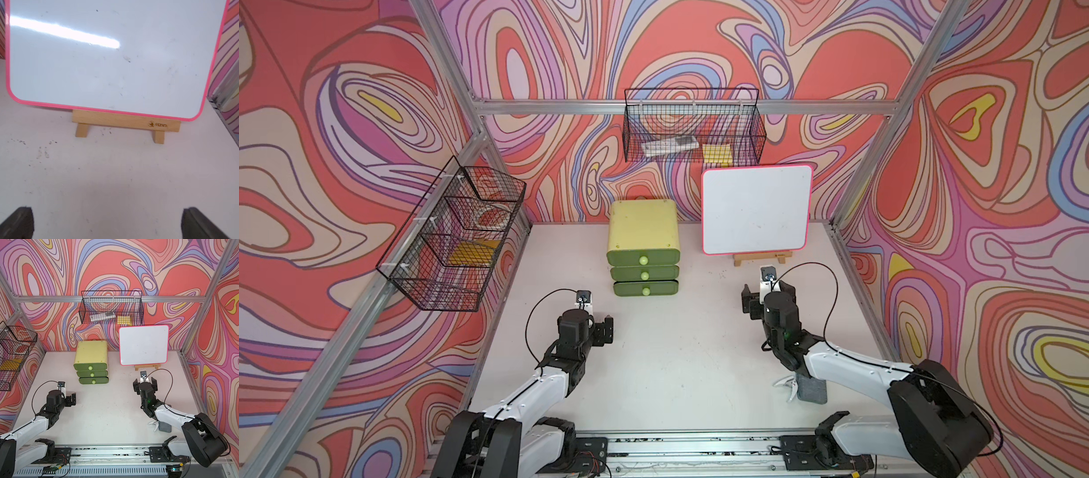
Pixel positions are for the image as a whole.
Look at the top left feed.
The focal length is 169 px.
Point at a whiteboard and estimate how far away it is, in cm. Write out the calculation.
Position in the image: (112, 44)
Endpoints: (6, 45), (216, 45)
Size in the image = 216 − 6 = 210 px
Actual size ≈ 34.9 cm
Depth = focal length × actual size ÷ size in the image = 169 × 34.9 ÷ 210 = 28.1 cm
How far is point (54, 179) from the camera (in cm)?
24.6
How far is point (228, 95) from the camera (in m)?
0.503
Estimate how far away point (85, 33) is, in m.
0.261
